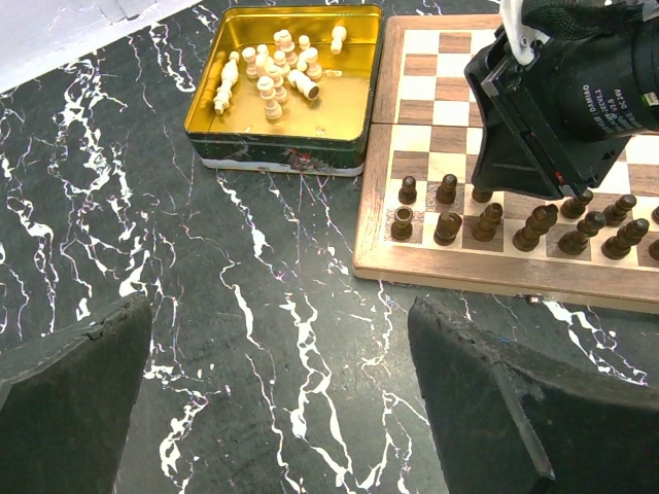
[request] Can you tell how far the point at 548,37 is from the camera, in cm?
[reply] ~23.8 centimeters
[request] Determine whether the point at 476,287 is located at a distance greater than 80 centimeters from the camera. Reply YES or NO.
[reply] NO
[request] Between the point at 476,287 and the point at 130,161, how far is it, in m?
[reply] ~0.367 meters
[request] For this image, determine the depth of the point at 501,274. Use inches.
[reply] ~13.8 inches
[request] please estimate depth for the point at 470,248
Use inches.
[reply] ~14.2 inches
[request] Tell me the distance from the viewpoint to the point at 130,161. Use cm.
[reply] ~46.3 centimeters
